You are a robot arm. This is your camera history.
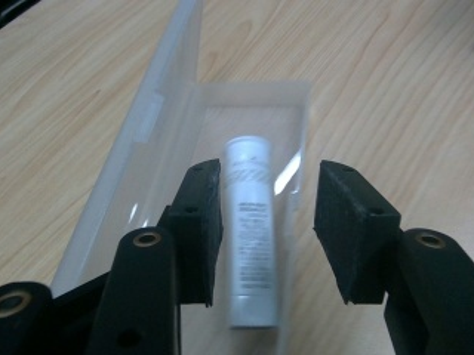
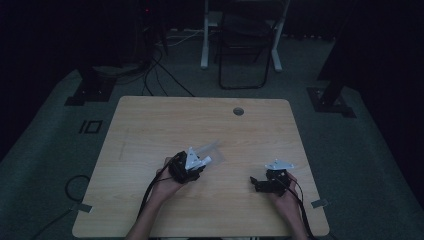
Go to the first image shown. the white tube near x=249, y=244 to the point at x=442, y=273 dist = 72 millimeters
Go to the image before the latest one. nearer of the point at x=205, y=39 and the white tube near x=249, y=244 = the white tube near x=249, y=244
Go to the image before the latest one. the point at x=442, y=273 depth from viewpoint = 60 millimeters
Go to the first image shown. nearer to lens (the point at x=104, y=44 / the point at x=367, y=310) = the point at x=367, y=310
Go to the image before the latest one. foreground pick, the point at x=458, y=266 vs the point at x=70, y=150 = the point at x=458, y=266
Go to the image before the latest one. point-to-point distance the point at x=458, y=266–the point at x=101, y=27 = 327 millimeters
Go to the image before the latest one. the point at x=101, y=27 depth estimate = 295 millimeters
